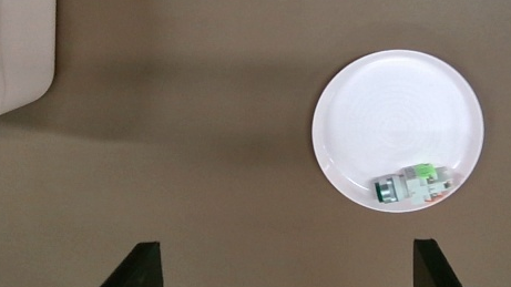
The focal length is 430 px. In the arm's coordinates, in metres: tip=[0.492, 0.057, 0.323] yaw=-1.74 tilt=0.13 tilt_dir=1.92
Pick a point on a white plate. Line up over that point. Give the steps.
White plate: at (398, 110)
Spot straight below the gripper: (336, 94)
Error right in the image ≈ 0.068 m
Error up in the image ≈ -0.018 m
Image right, in the arm's axes = (cos(yaw), sin(yaw)) = (cos(-1.74), sin(-1.74)) = (-0.168, -0.986)
Image up, in the arm's axes = (-sin(yaw), cos(yaw)) = (0.986, -0.168)
Move = error right × image right + error up × image up = 0.068 × (-0.168, -0.986) + (-0.018) × (0.986, -0.168) = (-0.029, -0.064) m
New position = tip + move = (0.492, 0.057) + (-0.029, -0.064) = (0.463, -0.007) m
Length of the move = √((-0.029)² + (-0.064)²) = 0.070 m
Lined up before moving (within 0.02 m)? 0.070 ≥ 0.02, so no
